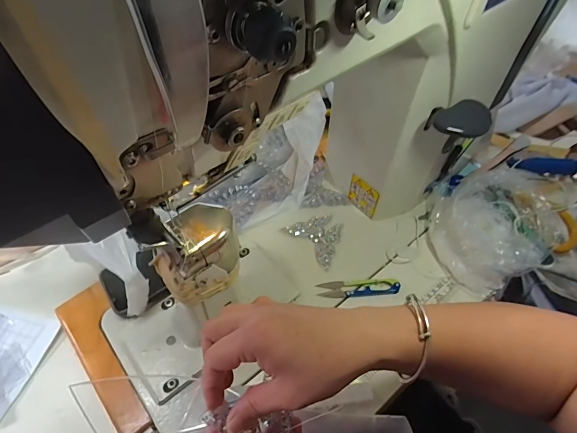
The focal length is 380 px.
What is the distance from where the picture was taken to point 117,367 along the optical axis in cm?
42.6

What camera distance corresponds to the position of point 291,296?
1.564ft

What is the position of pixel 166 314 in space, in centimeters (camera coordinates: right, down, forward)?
(-14.7, 11.8, 45.4)

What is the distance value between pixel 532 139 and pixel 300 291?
469 millimetres

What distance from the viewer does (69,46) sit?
5.40 inches

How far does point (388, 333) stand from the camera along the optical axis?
10.11 inches

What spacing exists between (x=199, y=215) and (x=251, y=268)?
6.99 inches

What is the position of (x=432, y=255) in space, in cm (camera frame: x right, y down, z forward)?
(19.5, 5.2, 50.6)

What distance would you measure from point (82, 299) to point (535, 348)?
0.485 meters

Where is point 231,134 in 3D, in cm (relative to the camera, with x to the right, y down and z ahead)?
(-3.1, -4.5, 20.6)

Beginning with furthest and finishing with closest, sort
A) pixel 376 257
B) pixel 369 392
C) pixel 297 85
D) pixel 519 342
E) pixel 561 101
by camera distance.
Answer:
pixel 561 101 > pixel 376 257 > pixel 369 392 > pixel 519 342 > pixel 297 85

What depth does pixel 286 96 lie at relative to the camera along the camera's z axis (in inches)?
8.87

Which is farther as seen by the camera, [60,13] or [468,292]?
[468,292]

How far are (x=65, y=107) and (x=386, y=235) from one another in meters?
0.450

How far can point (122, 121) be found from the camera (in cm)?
17.1

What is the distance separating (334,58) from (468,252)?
330 millimetres

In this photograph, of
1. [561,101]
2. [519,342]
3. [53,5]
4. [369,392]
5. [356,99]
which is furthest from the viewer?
[561,101]

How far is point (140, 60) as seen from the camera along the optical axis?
6.19 inches

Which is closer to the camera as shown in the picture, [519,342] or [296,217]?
[519,342]

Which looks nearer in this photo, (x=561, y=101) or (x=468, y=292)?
(x=468, y=292)

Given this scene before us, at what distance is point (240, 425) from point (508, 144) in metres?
0.616

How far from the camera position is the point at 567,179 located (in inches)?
22.43

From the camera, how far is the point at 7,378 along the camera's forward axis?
44.3cm
